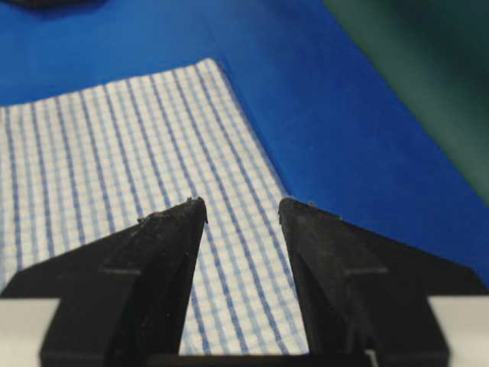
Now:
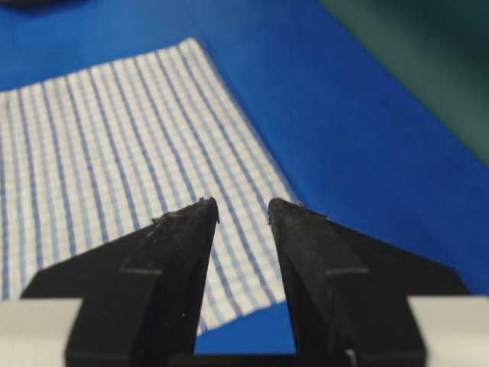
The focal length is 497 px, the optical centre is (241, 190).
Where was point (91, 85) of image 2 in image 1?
[106, 103]
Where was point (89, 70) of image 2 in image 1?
[104, 87]
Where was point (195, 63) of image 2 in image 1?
[213, 84]
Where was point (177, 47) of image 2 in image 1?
[195, 66]
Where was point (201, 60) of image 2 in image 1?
[218, 81]
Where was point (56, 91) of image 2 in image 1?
[71, 107]
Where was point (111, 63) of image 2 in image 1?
[127, 81]
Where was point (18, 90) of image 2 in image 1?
[32, 104]
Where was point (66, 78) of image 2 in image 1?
[81, 94]
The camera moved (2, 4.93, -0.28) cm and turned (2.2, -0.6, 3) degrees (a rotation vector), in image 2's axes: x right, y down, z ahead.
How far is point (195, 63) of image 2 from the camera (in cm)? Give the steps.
Match in image 1: (213, 84)
Lens distortion: small
Corrected for the turn = (213, 84) rotated by (-2.2, 0.6, -3) degrees = (213, 105)
Parallax in y = 105 - 63 = 42 px
Pixels from centre = 105 - 190 = -85 px
Depth = (focal length * move down - pixels from centre * move ahead) / parallax = (497 * 4.93 - (-85) * (-0.28)) / 42 = (2450.21 - 23.8) / 42 = 2426.41 / 42 = 57.8 cm
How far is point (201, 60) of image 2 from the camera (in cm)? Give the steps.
Match in image 1: (218, 81)
Lens distortion: small
Corrected for the turn = (218, 81) rotated by (-2.2, 0.6, -3) degrees = (218, 102)
Parallax in y = 102 - 60 = 42 px
Pixels from centre = 102 - 190 = -88 px
Depth = (focal length * move down - pixels from centre * move ahead) / parallax = (497 * 4.93 - (-88) * (-0.28)) / 42 = (2450.21 - 24.64) / 42 = 2425.57 / 42 = 57.8 cm
